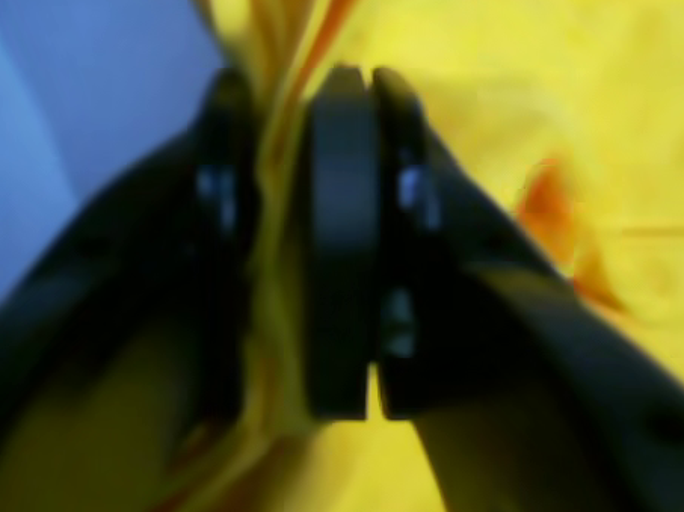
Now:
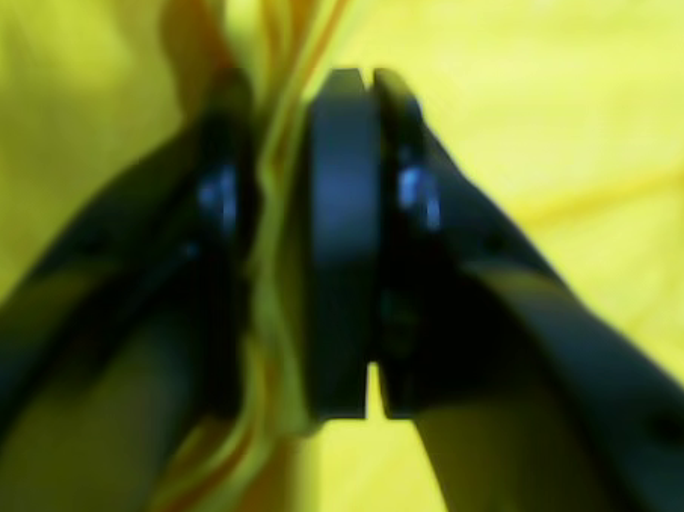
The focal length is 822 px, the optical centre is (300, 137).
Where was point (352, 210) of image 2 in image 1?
moved
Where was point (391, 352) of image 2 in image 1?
on the gripper
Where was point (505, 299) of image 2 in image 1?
on the gripper
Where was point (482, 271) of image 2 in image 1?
on the gripper
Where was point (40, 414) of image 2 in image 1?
on the gripper
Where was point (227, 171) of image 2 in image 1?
on the gripper
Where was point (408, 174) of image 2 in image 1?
on the gripper
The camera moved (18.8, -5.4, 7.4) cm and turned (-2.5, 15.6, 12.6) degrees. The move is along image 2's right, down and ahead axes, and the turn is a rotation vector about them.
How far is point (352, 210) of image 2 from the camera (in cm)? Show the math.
Match in image 1: it moved, so can't triangulate
Estimated depth ≈ 9.3 cm
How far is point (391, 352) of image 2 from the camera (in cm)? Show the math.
Match in image 1: it moves with the camera, so can't triangulate
Estimated depth ≈ 9.5 cm
